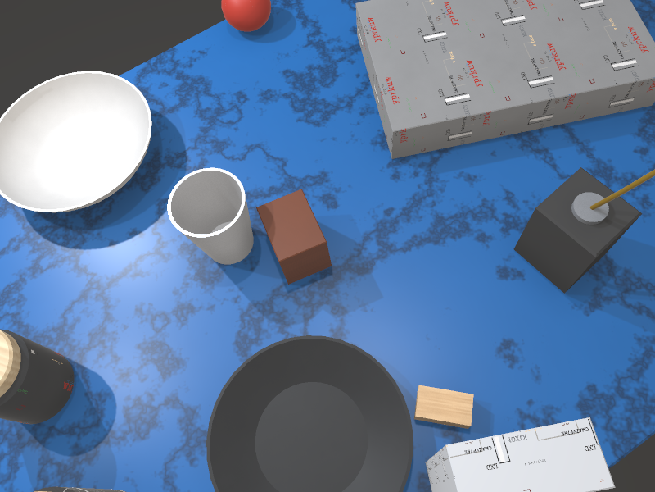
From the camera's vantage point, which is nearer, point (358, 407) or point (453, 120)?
point (358, 407)

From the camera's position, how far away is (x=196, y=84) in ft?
2.252

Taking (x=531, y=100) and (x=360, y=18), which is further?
(x=360, y=18)

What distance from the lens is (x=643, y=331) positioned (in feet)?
1.699

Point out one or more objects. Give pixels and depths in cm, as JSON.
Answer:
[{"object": "bowl", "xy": [72, 141], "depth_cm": 66.1}, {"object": "box", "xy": [295, 236], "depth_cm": 52.2}, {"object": "plate", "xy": [310, 422], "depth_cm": 50.6}, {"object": "block", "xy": [444, 407], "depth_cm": 48.6}]

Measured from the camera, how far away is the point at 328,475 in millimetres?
486

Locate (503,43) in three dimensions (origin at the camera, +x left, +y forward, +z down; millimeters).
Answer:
(-190, 606, -219)

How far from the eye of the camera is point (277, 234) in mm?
524

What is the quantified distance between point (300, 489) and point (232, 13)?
0.534 m

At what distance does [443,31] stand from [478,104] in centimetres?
10.6

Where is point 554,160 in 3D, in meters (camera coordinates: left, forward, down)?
(-0.243, 0.600, -0.092)

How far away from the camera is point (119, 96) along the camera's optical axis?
655mm

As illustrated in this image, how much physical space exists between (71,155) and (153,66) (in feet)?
0.503

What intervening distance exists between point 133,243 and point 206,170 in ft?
0.459

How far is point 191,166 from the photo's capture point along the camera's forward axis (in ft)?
2.090

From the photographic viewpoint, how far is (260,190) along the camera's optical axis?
0.616 meters

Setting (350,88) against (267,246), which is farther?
(350,88)

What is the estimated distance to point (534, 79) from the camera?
1.911 feet
